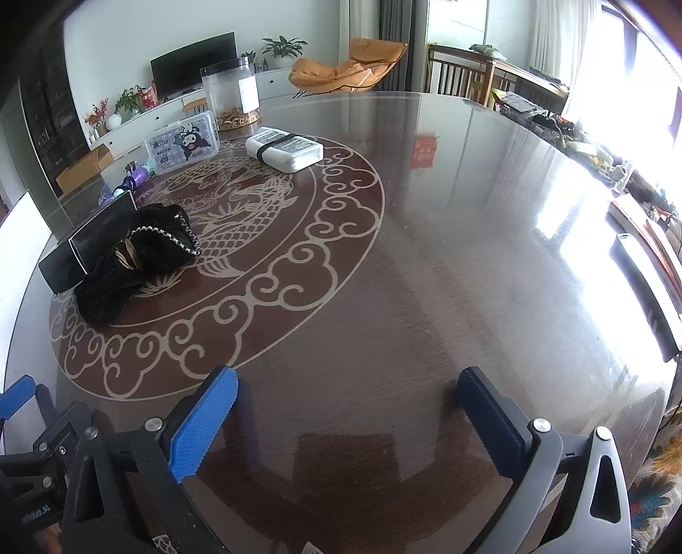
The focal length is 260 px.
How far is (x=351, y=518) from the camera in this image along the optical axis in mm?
79

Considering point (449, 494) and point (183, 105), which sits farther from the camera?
point (183, 105)

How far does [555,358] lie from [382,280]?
11.8cm

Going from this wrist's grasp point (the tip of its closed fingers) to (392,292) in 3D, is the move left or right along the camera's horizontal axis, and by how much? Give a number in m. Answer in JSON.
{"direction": "right", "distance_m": 0.025}

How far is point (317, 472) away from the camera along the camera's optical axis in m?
0.091

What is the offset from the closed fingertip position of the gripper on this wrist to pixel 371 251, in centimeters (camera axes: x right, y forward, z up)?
(1.6, 3.4, 6.3)

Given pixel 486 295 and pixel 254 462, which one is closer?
pixel 254 462

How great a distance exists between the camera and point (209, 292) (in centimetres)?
14.5

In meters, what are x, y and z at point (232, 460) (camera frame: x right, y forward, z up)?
(-0.050, 0.092, -0.074)

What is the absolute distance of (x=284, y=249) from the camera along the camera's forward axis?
16.4cm

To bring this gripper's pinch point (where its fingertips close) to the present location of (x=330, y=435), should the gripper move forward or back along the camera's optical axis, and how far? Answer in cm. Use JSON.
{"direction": "back", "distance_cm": 2.8}

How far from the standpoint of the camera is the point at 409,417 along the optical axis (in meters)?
0.105

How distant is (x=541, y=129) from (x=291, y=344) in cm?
92.4

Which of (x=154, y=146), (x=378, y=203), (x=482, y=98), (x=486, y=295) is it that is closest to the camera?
(x=486, y=295)

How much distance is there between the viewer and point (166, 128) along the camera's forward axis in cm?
21.0

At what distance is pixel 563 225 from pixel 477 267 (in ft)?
0.489

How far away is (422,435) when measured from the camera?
0.327 feet

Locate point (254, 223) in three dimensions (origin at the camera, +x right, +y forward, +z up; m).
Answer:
(-0.067, 0.181, 0.051)

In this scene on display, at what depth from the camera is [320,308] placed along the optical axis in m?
0.138

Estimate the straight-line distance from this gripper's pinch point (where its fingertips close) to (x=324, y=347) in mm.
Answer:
16

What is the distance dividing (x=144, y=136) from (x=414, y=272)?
312.0cm

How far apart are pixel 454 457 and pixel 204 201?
0.849 ft

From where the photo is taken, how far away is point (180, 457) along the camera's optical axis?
0.056m

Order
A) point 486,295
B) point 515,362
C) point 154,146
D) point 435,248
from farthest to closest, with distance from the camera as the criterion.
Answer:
point 154,146
point 435,248
point 486,295
point 515,362

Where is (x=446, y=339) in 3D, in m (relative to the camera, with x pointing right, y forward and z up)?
(0.052, 0.127, -0.024)

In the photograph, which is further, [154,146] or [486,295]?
[154,146]

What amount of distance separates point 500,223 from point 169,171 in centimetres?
37.0
